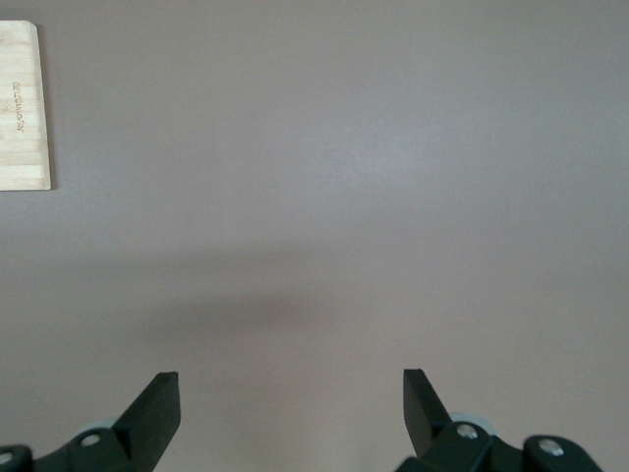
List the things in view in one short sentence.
A light wooden board with small markings, a plain grey surface and two black gripper fingers are in view.
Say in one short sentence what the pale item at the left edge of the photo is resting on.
The pale wooden item is resting on a plain grey surface.
Compute the depth of the surface at (136, 99) in camera coordinates.
0.561 m
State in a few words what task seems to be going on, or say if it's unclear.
Unclear; the gripper isn't holding anything visible.
From where this photo was taken, how far away is the board at (21, 108)?
0.550 m
